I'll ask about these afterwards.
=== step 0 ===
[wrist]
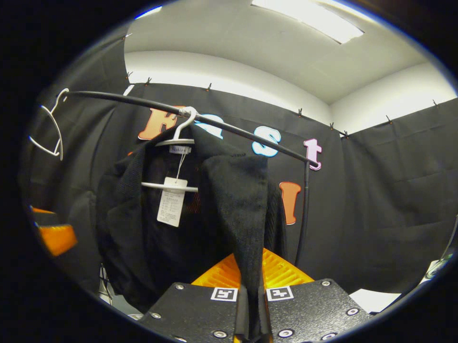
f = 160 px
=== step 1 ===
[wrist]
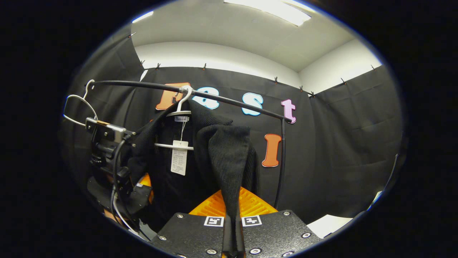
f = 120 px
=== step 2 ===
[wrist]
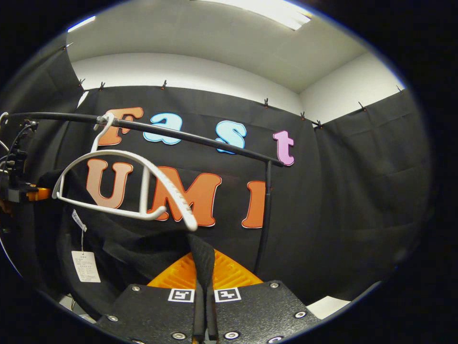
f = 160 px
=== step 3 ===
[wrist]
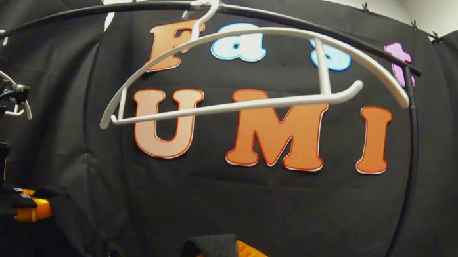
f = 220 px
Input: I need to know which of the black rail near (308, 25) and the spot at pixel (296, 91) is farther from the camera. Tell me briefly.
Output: the spot at pixel (296, 91)
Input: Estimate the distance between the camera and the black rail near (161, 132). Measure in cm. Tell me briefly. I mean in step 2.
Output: Somewhere near 27.9 centimetres.
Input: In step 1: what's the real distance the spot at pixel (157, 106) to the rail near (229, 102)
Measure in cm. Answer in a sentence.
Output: The distance is about 82.7 centimetres.
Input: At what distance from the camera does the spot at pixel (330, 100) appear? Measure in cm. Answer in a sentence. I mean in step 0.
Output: The spot at pixel (330, 100) sits about 210.6 centimetres away.
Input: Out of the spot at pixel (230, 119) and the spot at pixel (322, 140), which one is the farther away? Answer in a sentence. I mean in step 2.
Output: The spot at pixel (322, 140) is further.
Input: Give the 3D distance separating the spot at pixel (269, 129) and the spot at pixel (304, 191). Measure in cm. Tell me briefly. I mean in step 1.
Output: Straight line: 87.8 centimetres.
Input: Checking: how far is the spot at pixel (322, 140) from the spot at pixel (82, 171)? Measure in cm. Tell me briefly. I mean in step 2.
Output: Around 192.3 centimetres, point to point.
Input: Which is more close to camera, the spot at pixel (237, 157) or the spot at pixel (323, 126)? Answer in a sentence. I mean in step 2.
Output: It's the spot at pixel (237, 157).
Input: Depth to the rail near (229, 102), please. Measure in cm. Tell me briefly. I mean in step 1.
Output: Approximately 37.5 centimetres.
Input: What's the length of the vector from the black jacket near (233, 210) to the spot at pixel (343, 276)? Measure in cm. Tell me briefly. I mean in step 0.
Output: Straight line: 146.5 centimetres.
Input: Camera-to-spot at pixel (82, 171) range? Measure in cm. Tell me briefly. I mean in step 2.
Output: Maybe 63.3 centimetres.
